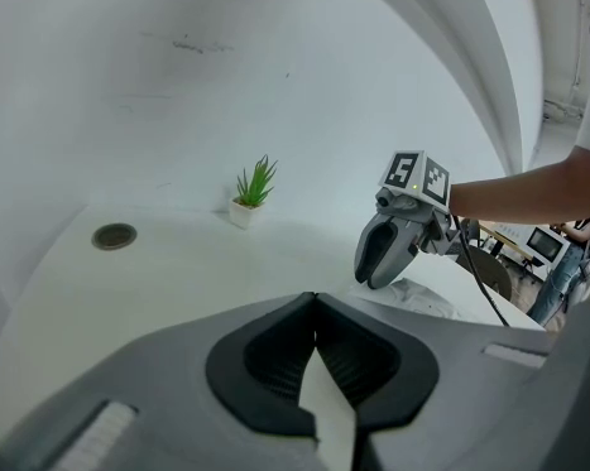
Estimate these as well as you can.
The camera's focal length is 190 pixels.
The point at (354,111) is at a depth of 36.1 cm.
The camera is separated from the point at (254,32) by 20.8 cm.
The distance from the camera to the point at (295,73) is 27.4 cm.
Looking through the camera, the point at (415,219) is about 22.0 cm away.
